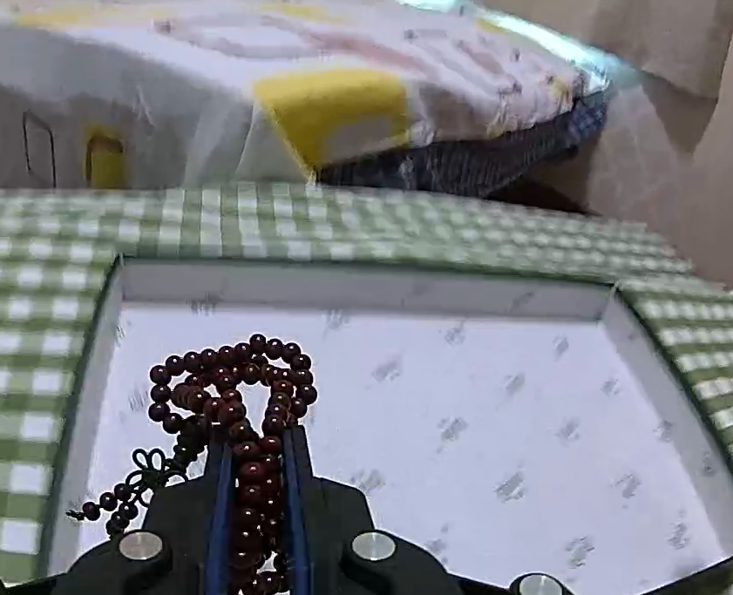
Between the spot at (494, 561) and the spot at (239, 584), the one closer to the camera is the spot at (239, 584).
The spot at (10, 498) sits 7 inches from the camera.
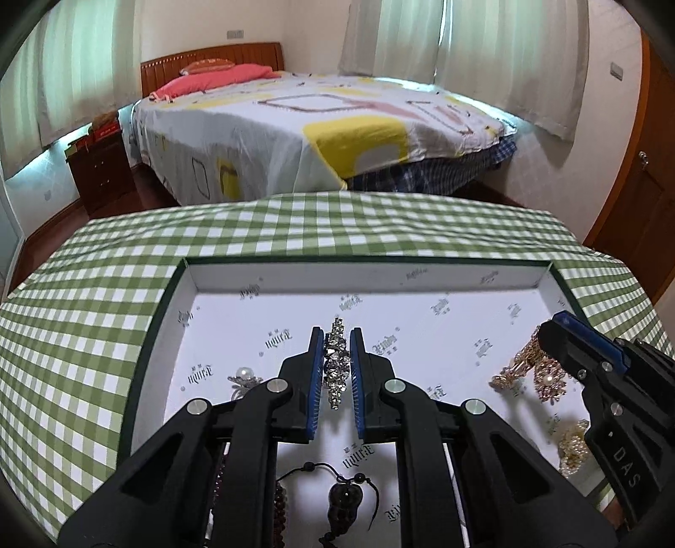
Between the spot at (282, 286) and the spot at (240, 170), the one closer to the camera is the spot at (282, 286).
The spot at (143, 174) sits 60 inches from the camera.
